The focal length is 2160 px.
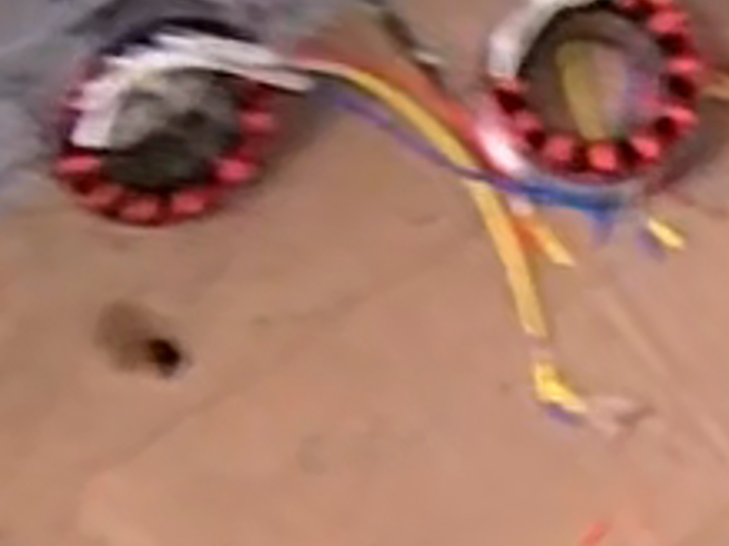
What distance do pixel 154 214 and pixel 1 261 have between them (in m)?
0.064

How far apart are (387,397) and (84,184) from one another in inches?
5.46

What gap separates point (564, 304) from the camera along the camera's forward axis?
821 mm

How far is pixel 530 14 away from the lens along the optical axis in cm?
81.7

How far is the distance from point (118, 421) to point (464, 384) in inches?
5.14

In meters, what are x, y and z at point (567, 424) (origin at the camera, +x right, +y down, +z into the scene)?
(0.075, 0.056, 0.804)

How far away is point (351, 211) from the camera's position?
2.718 feet

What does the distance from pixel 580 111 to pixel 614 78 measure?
0.019 meters

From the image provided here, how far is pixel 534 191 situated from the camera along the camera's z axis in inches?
32.70

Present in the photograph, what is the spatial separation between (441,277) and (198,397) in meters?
0.103

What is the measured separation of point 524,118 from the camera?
0.819 m

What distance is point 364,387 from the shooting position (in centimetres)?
81.8

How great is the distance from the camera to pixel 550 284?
823 mm

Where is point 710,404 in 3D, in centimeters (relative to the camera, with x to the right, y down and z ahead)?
(12.8, 4.9, 80.3)

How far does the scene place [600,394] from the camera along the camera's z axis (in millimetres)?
807

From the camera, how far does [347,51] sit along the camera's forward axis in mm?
853

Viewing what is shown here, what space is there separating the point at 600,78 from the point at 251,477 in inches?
8.23

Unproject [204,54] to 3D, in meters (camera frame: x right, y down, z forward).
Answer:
(-0.057, -0.078, 0.767)
